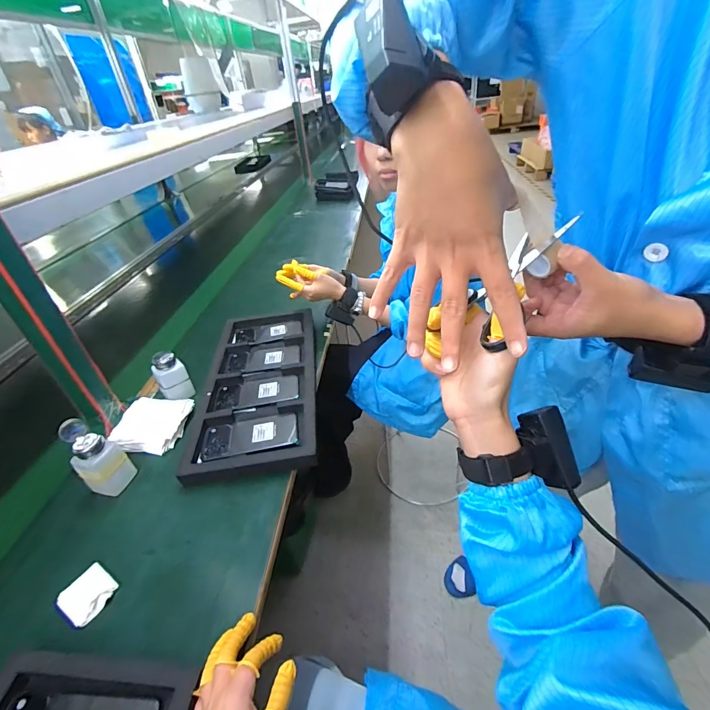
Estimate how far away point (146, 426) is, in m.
0.706
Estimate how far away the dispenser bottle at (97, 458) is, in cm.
59.9
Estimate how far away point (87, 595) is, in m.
0.488
